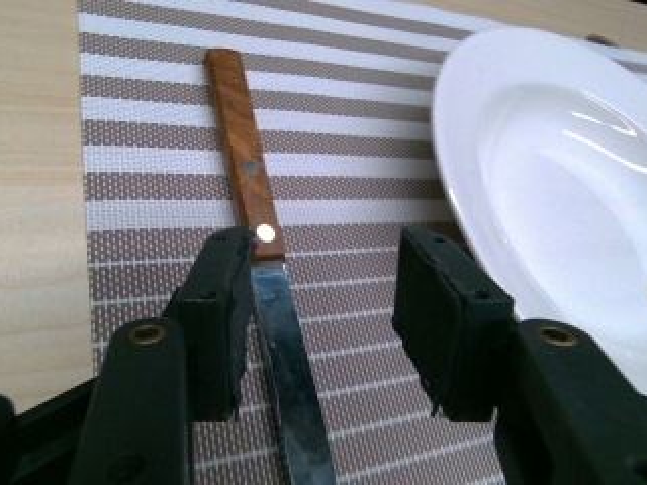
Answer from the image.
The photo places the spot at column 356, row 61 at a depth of 23 cm.
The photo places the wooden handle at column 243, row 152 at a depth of 16 cm.
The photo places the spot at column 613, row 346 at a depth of 19 cm.
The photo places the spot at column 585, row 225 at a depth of 23 cm.
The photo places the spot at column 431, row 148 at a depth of 22 cm.
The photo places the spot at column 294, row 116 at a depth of 19 cm.
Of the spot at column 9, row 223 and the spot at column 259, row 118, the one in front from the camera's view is the spot at column 9, row 223.
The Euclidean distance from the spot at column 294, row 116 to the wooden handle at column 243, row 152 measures 4 cm.
